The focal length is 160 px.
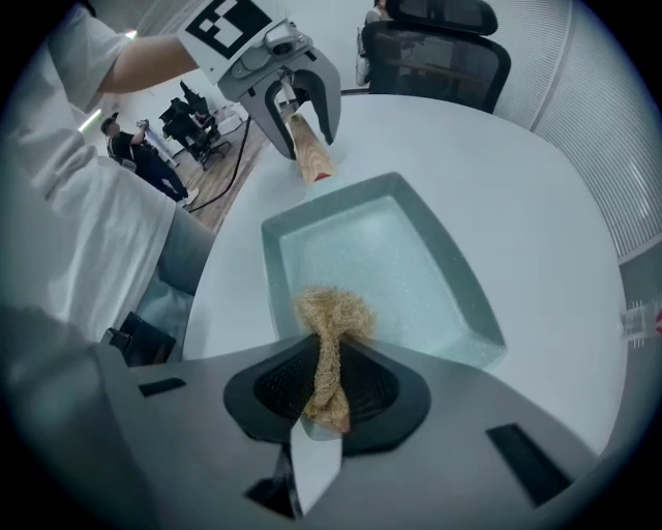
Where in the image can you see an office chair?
[441, 42]

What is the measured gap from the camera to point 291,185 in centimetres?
20.7

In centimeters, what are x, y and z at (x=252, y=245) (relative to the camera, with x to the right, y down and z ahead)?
(-10.1, -2.0, 18.3)

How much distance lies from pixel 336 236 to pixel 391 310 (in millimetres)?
89

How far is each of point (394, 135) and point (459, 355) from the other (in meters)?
0.319

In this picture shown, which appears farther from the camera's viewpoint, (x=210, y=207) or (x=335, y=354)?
(x=210, y=207)

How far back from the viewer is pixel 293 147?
0.532ft

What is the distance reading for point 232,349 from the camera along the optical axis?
0.139m

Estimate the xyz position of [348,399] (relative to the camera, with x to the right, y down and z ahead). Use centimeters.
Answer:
(1.0, 9.4, 8.7)

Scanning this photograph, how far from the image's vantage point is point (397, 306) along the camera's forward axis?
0.413ft

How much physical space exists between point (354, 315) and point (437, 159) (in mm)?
246

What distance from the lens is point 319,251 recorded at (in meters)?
0.159

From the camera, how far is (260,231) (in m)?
0.146

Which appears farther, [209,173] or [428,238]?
[209,173]

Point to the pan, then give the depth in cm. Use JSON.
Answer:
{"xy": [383, 259], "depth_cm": 14.4}

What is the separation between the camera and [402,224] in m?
0.153

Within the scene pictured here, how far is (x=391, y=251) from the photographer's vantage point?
14.5 cm

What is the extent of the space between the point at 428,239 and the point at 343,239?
8.3 cm

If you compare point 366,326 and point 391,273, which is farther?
point 391,273
